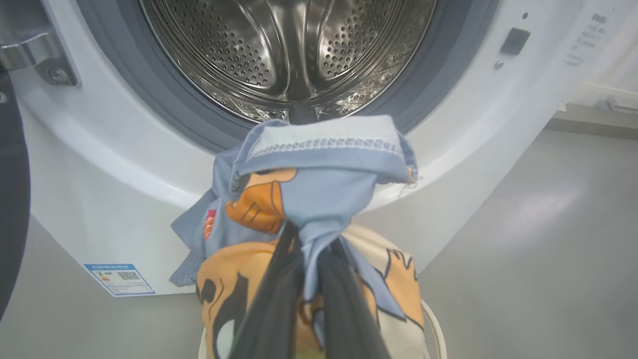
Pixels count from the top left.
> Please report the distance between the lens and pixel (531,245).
about 0.686 m
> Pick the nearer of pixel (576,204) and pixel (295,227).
pixel (295,227)
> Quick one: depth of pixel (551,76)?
about 0.255 m
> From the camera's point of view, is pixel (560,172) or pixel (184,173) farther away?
pixel (560,172)
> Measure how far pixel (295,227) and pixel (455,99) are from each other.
about 0.267 m
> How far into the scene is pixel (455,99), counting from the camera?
about 0.280 m
